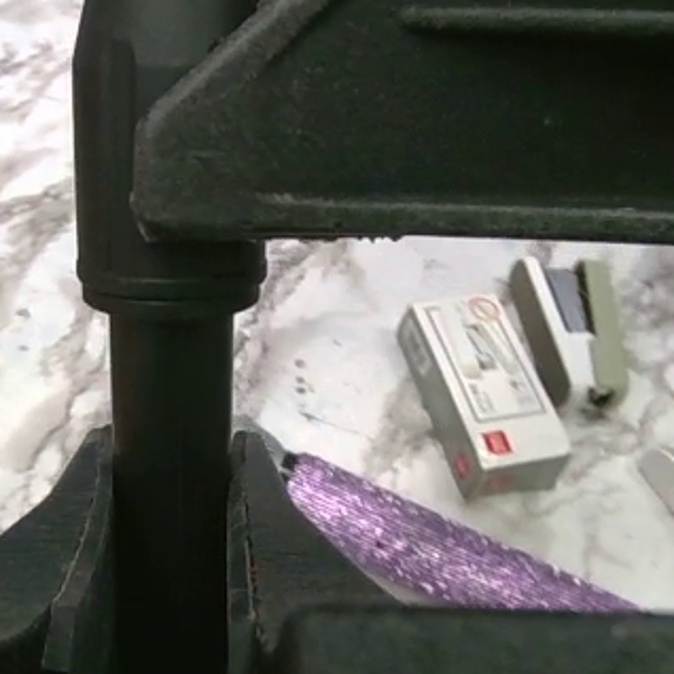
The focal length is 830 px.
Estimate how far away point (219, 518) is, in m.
0.116
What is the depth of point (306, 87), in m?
0.093
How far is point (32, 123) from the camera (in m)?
0.591
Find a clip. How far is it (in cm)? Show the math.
Pixel: (564, 306)
Opposite edges: (555, 270), (596, 413)
Size in the image = √((596 - 555)² + (413 - 270)²) = 149 px
Real size ≈ 9.3 cm
Depth = focal length · real size / size in the image = 830 · 9.3 / 149 = 51.8 cm
